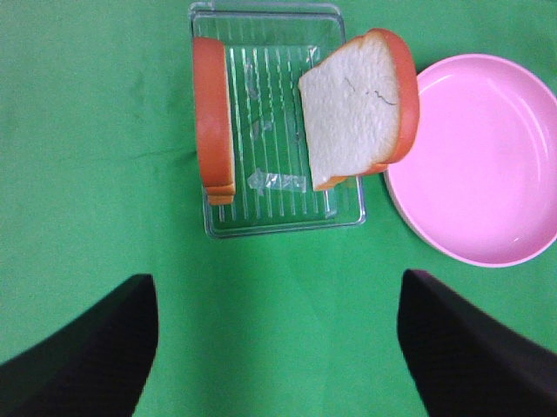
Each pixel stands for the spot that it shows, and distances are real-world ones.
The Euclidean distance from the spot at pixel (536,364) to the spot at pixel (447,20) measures 46.4 cm.
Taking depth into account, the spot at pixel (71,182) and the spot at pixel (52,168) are 1.9 cm apart.
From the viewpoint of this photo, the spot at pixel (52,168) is 35.6 cm away.
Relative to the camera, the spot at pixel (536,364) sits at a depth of 7.3 cm.
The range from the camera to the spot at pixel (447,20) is 46.3 cm.
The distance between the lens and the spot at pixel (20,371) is 7.3 cm.
